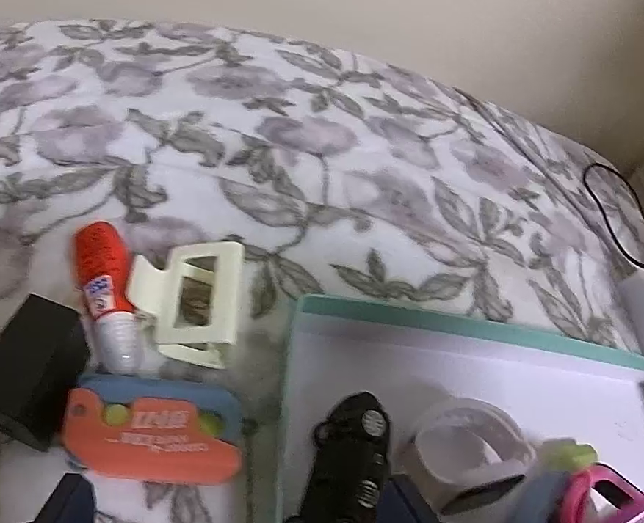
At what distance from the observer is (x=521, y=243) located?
0.309 meters

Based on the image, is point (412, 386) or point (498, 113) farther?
point (498, 113)

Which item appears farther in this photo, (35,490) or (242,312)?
(242,312)

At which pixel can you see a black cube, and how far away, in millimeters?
[26, 372], 131 millimeters

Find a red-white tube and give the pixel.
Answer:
[107,292]

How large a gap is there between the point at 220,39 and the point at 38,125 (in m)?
0.186

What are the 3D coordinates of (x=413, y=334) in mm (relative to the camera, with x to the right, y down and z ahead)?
(46, 34, 218)

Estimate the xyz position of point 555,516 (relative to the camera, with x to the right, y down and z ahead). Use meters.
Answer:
(0.122, 0.114, 0.175)

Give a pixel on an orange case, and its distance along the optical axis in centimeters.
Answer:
[155, 435], 14.8 centimeters

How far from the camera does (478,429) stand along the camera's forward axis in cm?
19.8

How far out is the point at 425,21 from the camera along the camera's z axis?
0.414 meters

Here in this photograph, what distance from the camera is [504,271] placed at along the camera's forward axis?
0.914 ft

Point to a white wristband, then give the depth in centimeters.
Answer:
(471,446), 20.1 centimeters

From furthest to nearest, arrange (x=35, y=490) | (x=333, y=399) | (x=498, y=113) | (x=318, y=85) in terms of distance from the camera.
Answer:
(x=498, y=113) > (x=318, y=85) > (x=333, y=399) > (x=35, y=490)

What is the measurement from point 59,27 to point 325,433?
0.435 m

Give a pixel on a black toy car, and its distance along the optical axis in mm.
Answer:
(342, 483), 150 mm

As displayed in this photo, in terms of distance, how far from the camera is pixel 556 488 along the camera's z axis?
182mm

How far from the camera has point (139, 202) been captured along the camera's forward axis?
23.6 centimetres

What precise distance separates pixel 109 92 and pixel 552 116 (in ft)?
1.583

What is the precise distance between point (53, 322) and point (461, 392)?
0.637 ft

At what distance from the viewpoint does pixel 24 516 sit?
5.07 inches

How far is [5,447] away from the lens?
14.2 centimetres
